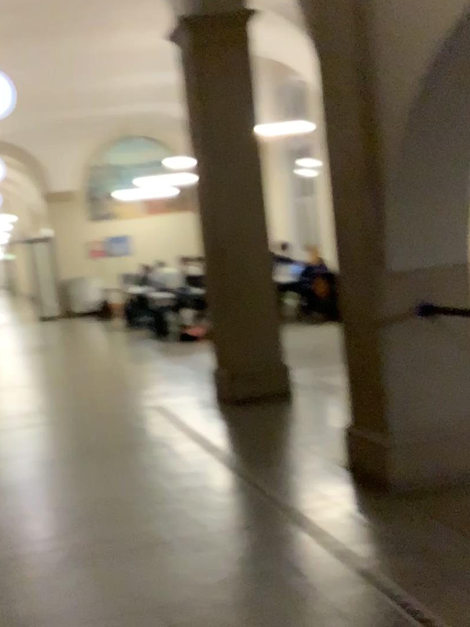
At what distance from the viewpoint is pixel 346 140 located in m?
5.07

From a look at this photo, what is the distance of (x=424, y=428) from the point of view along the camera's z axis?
495 centimetres

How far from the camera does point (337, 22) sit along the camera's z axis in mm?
5006

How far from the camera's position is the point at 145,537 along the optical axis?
460 centimetres

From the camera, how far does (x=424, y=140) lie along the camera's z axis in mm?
4628

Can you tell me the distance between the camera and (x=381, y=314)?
4914 millimetres
